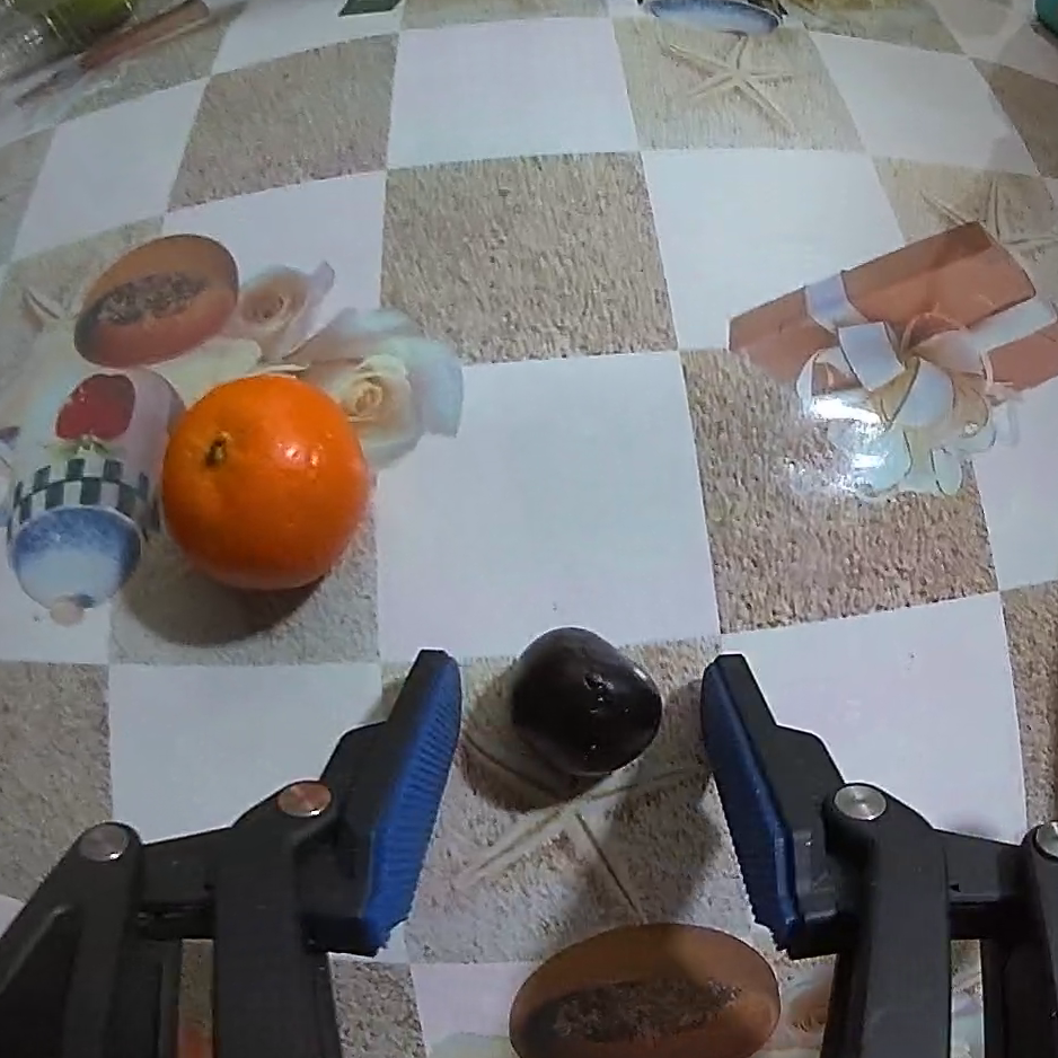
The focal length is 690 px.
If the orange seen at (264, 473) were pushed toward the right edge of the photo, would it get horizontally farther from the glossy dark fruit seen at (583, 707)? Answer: No.
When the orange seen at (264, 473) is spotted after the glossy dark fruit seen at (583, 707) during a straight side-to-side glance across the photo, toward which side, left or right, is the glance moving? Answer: Left.
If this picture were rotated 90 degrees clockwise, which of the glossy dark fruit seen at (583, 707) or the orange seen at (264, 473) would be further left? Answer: The glossy dark fruit.
